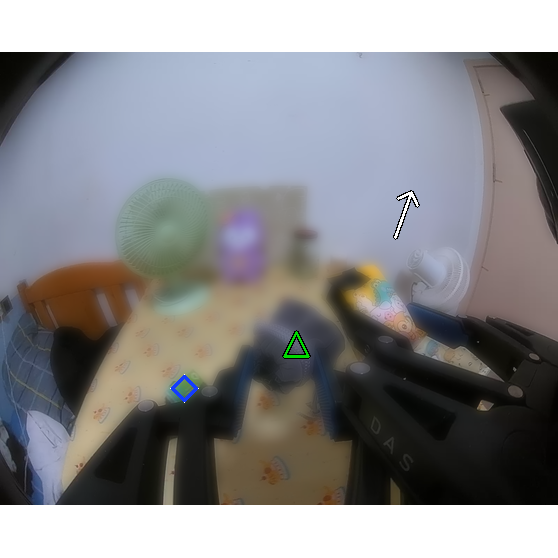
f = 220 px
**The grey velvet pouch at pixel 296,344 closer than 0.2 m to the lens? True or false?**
True

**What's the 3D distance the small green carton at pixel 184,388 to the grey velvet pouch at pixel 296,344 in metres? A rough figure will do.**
0.22

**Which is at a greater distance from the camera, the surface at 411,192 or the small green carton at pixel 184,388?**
surface at 411,192

